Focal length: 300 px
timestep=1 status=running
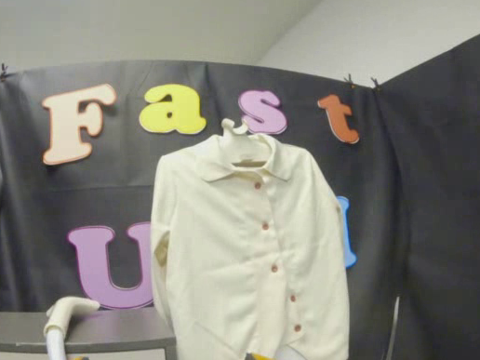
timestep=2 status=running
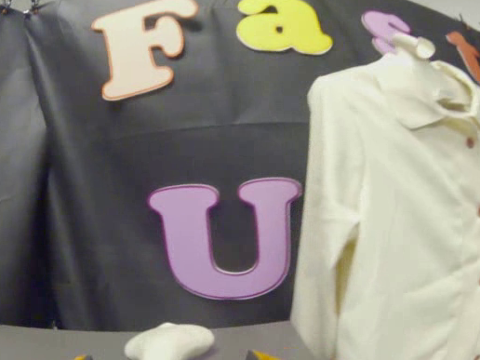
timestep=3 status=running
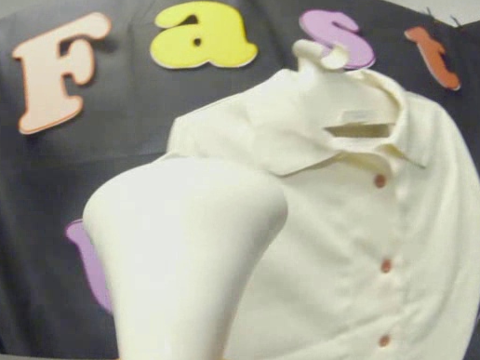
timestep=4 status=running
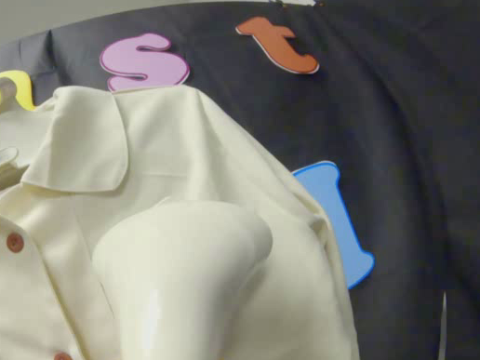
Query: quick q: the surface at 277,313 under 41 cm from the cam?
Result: Yes.
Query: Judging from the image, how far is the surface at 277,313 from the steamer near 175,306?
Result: 9.6 cm.
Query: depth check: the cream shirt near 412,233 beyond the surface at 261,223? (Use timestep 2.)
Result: No.
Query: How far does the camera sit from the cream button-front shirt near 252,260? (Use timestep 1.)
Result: 57.2 cm.
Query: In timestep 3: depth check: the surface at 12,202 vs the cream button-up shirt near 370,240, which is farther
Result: The surface at 12,202.
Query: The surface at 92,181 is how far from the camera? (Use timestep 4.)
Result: 17.8 cm.
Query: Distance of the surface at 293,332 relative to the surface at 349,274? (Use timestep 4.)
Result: 43.3 cm.
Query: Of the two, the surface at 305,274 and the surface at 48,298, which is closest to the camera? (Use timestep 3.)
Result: The surface at 305,274.
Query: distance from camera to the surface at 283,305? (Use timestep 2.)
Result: 62.8 cm.
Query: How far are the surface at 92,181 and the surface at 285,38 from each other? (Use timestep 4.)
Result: 72.9 cm.
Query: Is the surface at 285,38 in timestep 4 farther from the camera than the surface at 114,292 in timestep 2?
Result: Yes.
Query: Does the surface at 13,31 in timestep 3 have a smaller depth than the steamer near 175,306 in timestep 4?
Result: No.
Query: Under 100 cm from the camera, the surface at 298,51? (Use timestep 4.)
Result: Yes.
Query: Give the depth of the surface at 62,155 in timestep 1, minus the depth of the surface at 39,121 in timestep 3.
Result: 31.1 cm.
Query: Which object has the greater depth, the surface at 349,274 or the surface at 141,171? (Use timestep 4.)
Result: The surface at 349,274.
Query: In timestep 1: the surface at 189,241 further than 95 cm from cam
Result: No.
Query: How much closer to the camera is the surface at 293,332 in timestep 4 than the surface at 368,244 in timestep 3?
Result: 11.9 cm.
